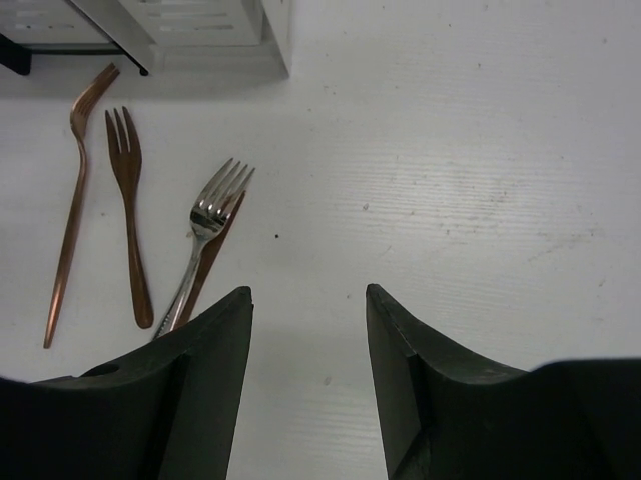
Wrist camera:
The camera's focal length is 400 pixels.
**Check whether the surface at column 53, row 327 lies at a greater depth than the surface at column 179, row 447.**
Yes

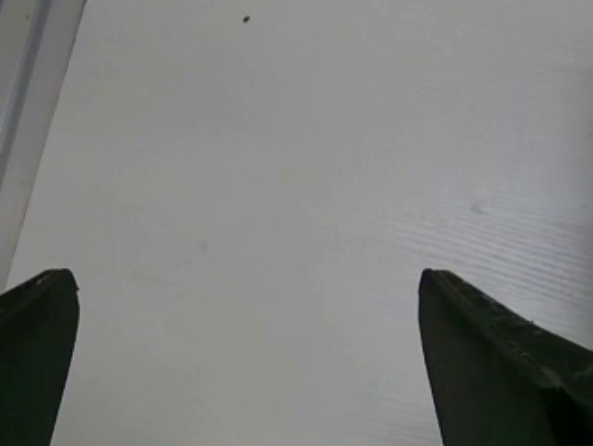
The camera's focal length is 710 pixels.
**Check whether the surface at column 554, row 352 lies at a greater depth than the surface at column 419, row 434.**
No

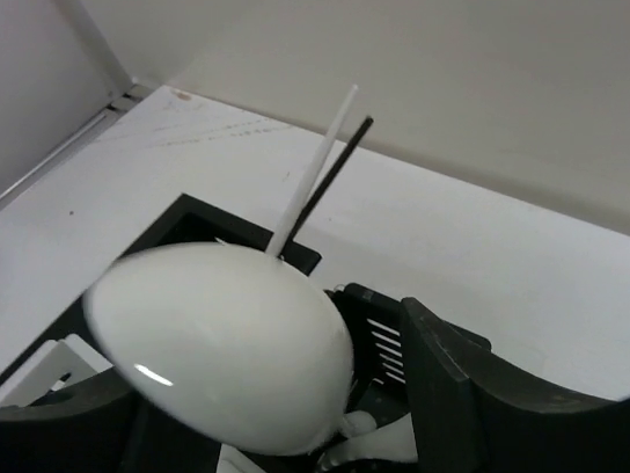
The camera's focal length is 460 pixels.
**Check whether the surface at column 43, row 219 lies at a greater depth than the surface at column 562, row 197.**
Yes

